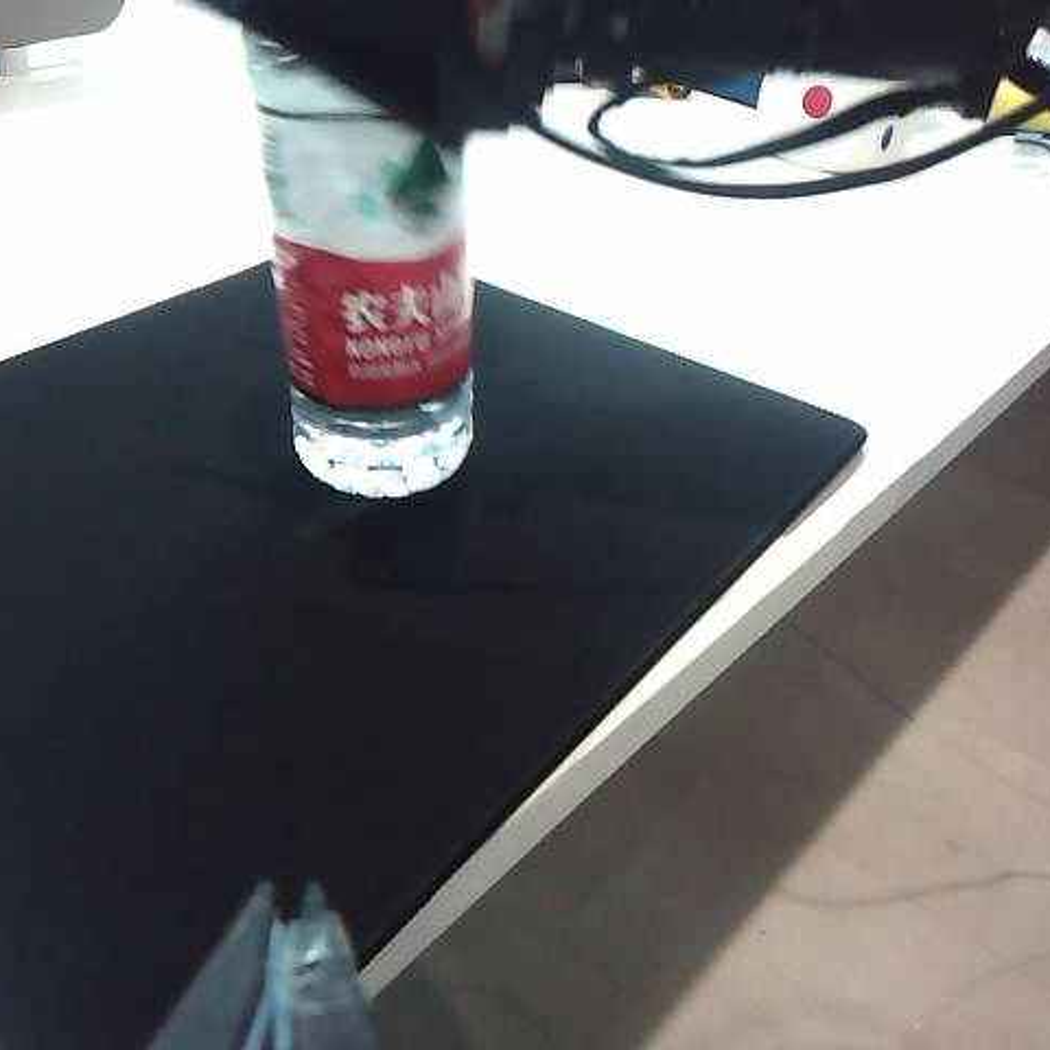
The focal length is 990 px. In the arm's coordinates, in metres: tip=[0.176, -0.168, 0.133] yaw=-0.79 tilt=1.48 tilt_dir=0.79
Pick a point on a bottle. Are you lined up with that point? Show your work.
Bottle: pixel (375, 294)
Spot straight below the gripper: below the picture
Gap right in the picture ~ 0.003 m
Gap up in the picture ~ 0.215 m
Picture right, in the arm's axes = (cos(yaw), sin(yaw)) = (cos(-0.79), sin(-0.79)) = (0.704, -0.710)
Picture up, in the arm's axes = (-sin(yaw), cos(yaw)) = (0.710, 0.704)
Move = gap right * picture right + gap up * picture up = 0.003 * (0.704, -0.710) + 0.215 * (0.710, 0.704) = (0.155, 0.149) m
Target = tip + move = (0.176, -0.168) + (0.155, 0.149) = (0.331, -0.019) m
Length of the move = sqrt(0.155**2 + 0.149**2) = 0.215 m
Lined up (within 0.02 m)? 0.215 >= 0.02, so no
